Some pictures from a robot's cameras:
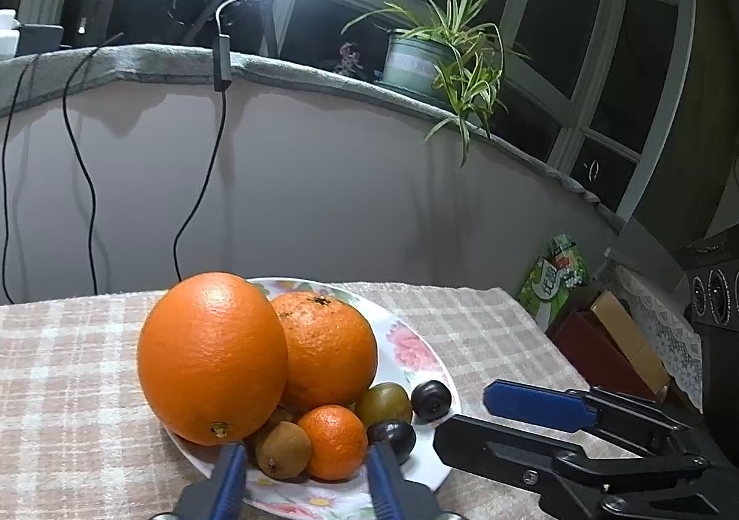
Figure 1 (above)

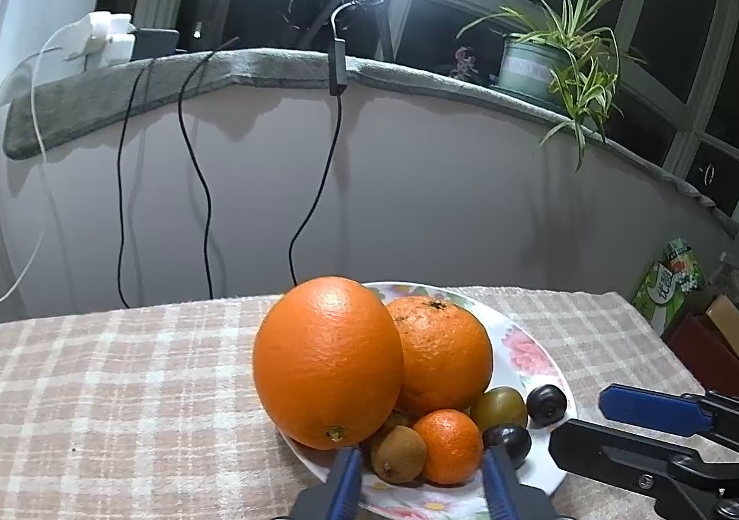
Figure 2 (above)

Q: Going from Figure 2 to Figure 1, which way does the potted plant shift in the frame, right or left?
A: left
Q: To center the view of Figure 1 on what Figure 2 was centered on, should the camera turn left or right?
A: left
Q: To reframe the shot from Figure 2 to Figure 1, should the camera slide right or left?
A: right
